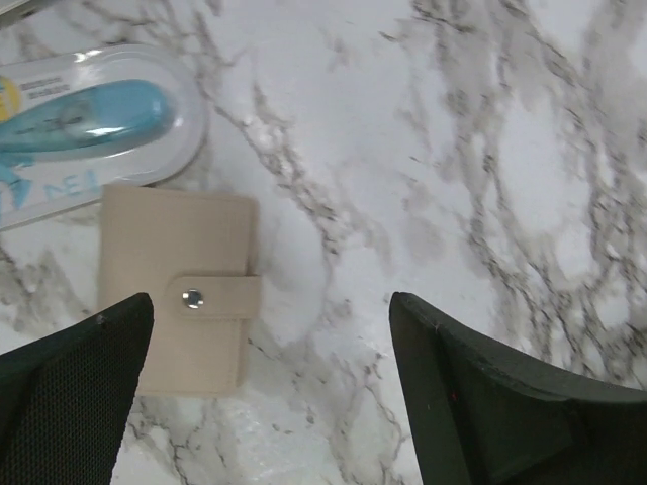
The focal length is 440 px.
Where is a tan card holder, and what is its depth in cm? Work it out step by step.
Position in the image: (176, 234)
Endpoints: (176, 394), (181, 192)
Apparent size = sqrt((181 - 176)**2 + (394 - 192)**2) = 202 px
Physical size ~ 10.3 cm
Distance = focal length * physical size / apparent size = 440 * 10.3 / 202 = 22.4 cm
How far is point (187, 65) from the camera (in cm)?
22.9
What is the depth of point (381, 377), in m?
0.25
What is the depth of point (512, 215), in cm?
25.0
